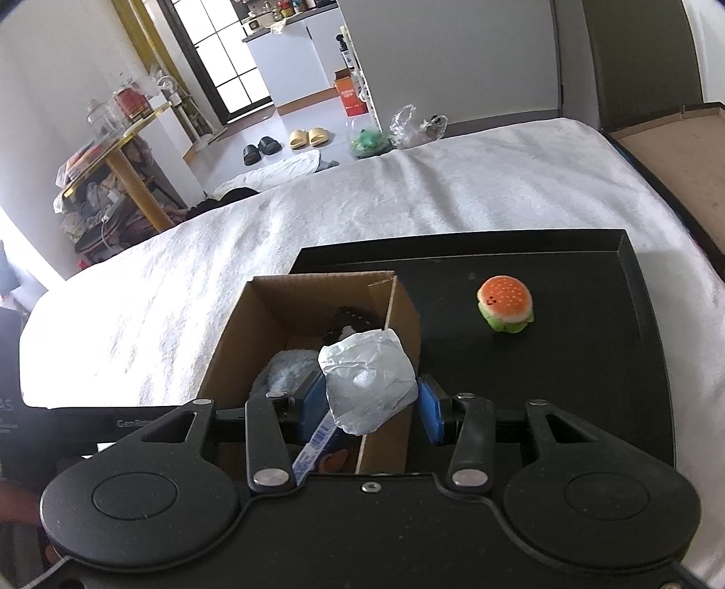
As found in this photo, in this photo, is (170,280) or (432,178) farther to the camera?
(170,280)

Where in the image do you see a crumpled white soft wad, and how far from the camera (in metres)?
[367,380], 0.127 metres

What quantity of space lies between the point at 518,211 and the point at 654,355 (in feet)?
0.848

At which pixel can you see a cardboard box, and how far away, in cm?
[236,344], 29.0 cm

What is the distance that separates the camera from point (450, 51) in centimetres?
111.3

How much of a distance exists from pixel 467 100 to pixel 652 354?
1.429 metres

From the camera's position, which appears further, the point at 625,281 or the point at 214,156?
the point at 214,156

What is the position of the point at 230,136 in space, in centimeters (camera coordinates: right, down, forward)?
(-122.9, -141.2, 251.3)

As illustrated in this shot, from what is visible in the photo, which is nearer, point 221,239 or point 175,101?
point 221,239

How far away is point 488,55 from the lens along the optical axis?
3.659ft

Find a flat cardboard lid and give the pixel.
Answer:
(680, 172)

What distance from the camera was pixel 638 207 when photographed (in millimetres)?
338

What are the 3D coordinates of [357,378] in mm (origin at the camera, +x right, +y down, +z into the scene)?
(-6, 31, 128)

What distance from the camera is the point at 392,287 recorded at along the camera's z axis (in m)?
0.258

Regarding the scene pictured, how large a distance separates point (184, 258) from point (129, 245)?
100.9cm

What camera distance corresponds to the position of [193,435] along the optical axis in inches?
2.66

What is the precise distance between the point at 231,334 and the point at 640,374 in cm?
38.2

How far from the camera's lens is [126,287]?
620mm

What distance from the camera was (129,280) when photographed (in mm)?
634

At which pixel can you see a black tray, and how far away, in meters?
(589,362), 0.261 meters

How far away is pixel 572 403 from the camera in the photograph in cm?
24.6

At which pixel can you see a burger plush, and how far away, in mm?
[505, 306], 293 mm

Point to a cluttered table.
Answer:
[118, 150]
